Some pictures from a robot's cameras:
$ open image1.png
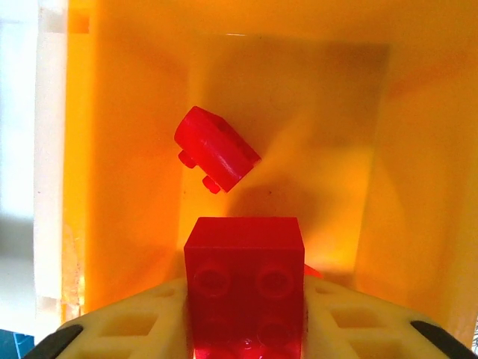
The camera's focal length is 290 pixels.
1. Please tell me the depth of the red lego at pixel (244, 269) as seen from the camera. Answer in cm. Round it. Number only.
8
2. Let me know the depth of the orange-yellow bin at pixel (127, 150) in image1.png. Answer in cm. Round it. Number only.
11
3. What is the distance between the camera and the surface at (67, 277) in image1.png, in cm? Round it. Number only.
9
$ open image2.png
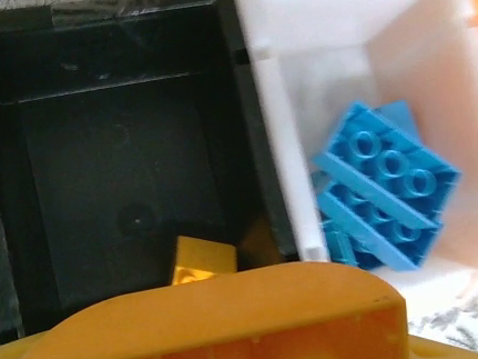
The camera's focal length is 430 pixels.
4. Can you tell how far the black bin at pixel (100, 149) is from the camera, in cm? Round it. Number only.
24
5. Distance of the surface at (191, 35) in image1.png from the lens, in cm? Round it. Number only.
14
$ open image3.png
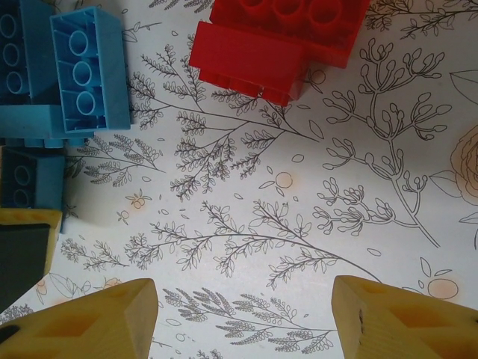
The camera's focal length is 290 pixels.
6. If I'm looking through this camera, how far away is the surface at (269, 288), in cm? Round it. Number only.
17
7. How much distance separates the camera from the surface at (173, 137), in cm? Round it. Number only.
17
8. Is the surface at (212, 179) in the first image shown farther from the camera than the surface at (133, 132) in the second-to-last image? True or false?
false
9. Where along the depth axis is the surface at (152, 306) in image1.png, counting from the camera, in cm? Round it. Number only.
7
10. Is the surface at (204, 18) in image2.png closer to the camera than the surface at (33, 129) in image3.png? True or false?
false
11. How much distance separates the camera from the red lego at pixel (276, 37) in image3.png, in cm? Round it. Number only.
12
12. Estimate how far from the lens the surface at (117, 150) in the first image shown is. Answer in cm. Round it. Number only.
10
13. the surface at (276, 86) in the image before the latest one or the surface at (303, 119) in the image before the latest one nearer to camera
surface at (276, 86) in the image before the latest one
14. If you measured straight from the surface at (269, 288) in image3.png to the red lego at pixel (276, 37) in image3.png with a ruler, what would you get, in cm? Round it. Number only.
13
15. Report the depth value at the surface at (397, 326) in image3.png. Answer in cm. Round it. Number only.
6
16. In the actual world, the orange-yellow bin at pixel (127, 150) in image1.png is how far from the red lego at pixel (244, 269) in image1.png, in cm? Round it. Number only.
6
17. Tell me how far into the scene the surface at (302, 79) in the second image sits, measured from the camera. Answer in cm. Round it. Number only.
28
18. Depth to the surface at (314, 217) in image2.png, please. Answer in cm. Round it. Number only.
18
